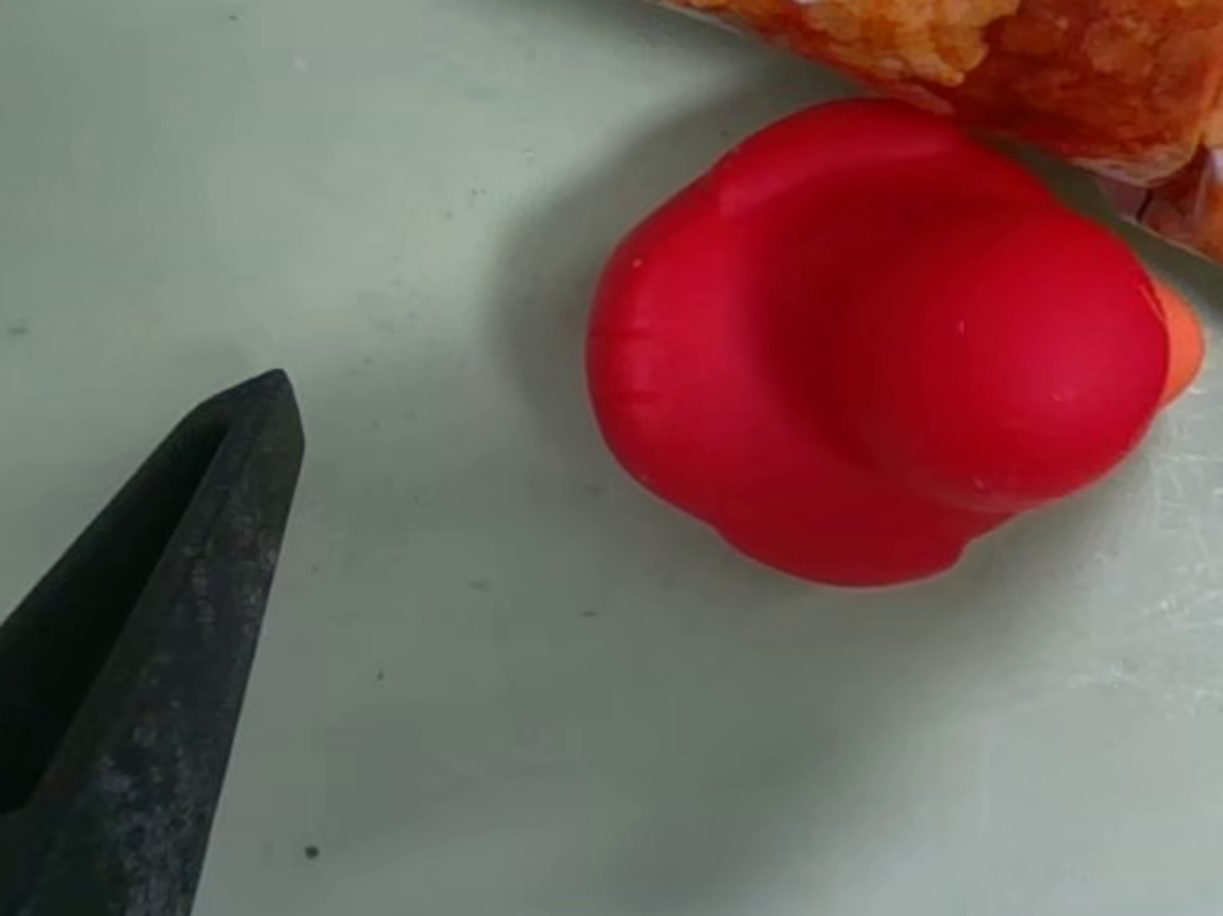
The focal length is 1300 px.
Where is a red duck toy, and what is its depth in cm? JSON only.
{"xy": [895, 351], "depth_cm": 10.6}
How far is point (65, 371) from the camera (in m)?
0.136
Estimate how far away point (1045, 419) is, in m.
0.102
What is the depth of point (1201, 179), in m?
0.106
